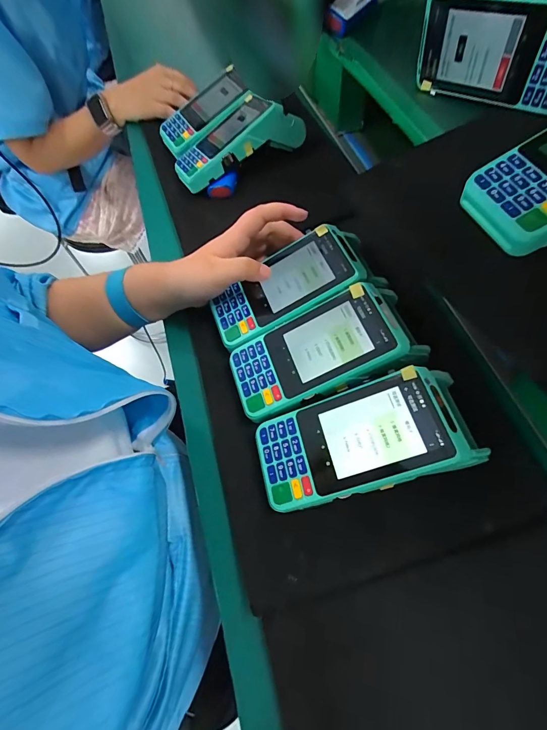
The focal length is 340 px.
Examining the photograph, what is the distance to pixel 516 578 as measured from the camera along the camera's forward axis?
0.251 m

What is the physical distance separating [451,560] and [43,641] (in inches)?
10.09

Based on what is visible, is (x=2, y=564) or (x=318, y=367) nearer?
(x=2, y=564)

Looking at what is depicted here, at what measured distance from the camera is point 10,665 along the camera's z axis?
134 mm

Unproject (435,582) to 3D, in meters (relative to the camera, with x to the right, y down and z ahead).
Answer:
(0.120, 0.160, 0.252)

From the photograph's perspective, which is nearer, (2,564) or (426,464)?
(2,564)

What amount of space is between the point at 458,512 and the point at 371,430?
9.7cm

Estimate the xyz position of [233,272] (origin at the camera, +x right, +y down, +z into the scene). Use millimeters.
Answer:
(-36, -84, 309)

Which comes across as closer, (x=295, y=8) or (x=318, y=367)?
(x=318, y=367)

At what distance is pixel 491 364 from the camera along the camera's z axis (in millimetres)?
312

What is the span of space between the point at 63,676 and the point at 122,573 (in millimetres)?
42

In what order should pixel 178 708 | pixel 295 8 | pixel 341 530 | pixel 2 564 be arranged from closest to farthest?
pixel 2 564
pixel 341 530
pixel 178 708
pixel 295 8

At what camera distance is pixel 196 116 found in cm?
47.6

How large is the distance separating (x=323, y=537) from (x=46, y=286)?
14.10 inches

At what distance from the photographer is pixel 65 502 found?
170 millimetres

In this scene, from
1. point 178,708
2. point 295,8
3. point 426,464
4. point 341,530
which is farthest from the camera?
point 295,8

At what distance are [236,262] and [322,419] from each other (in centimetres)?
15.6

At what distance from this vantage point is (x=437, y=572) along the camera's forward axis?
253 mm

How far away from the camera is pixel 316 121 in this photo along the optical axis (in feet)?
1.735

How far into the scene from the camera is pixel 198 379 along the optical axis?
351mm

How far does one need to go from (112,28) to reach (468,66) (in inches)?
33.01

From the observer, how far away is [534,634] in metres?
0.243

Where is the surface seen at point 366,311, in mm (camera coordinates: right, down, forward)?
(78, -45, 287)
